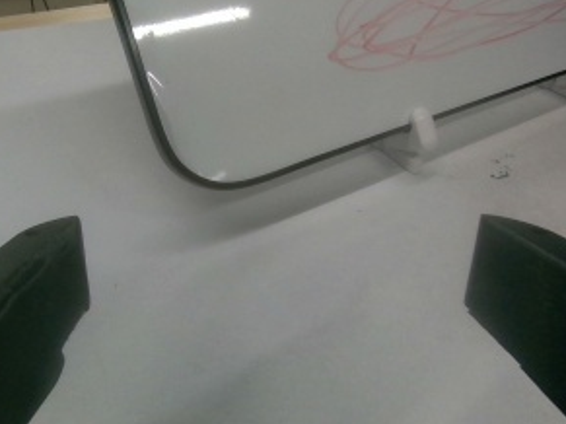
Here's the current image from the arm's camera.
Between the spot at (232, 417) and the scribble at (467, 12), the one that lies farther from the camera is the scribble at (467, 12).
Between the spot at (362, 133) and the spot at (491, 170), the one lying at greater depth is the spot at (491, 170).
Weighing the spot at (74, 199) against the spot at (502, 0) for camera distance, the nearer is the spot at (74, 199).
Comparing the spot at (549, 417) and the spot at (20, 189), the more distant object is the spot at (20, 189).
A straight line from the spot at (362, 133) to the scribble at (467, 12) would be 10.7 cm long.
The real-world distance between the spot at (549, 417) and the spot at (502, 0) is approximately 22.9 cm.
